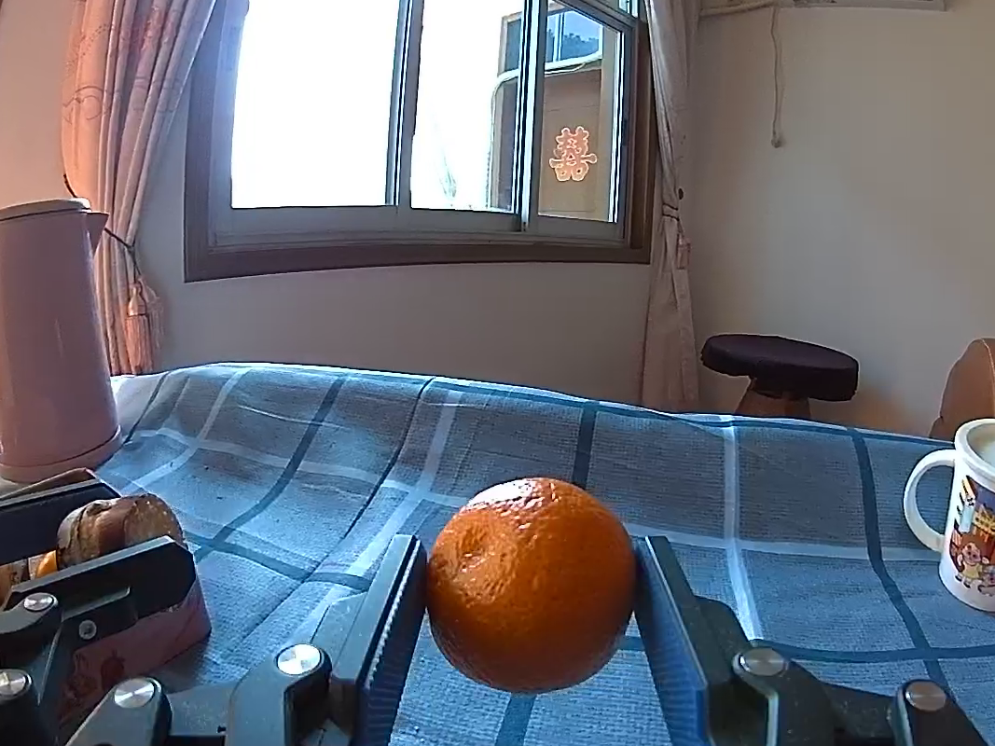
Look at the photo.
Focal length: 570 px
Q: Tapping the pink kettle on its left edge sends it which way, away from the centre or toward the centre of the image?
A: toward the centre
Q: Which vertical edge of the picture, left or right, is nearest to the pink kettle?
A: left
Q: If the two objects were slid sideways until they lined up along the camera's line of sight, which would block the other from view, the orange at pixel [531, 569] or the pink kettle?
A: the orange
